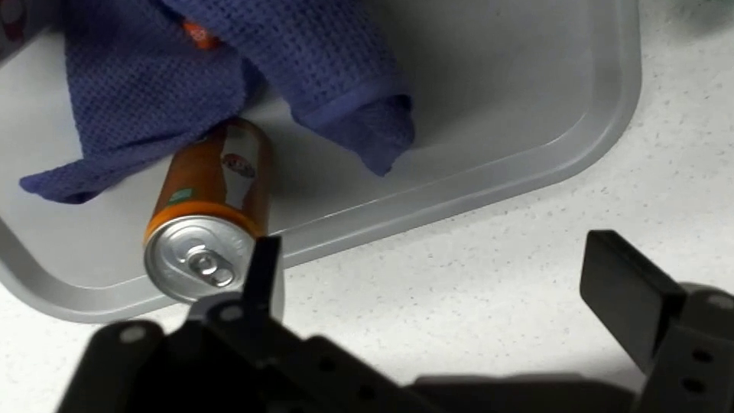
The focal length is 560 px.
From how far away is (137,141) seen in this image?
0.313 meters

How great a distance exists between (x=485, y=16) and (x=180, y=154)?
0.183 meters

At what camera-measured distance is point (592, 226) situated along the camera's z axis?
40.4cm

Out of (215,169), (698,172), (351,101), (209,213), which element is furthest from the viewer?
(698,172)

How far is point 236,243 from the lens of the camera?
0.249 metres

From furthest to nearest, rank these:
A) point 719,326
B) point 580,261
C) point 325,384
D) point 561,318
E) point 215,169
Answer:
point 561,318
point 580,261
point 215,169
point 719,326
point 325,384

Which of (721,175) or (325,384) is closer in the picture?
(325,384)

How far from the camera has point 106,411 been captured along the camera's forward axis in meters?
0.084

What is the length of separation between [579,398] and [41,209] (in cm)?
34.9

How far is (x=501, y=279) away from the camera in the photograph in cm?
42.3

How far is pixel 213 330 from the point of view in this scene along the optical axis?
106mm

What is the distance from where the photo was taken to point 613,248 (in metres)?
0.147

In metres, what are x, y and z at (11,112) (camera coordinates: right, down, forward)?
(-0.204, -0.054, 0.306)

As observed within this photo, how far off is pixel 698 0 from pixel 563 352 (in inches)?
11.06

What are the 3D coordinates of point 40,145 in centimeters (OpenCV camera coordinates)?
(-19.5, -3.6, 32.0)

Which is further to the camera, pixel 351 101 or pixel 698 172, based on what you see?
pixel 698 172

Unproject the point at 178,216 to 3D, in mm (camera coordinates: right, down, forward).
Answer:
(-83, 4, 240)

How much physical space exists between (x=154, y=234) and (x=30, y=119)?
13.7 cm

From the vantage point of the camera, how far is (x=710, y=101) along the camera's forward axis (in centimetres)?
35.9

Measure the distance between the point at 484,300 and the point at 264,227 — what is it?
227 mm

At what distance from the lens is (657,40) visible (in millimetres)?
332

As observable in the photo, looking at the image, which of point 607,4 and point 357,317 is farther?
point 357,317

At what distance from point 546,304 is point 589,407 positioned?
1.208 ft
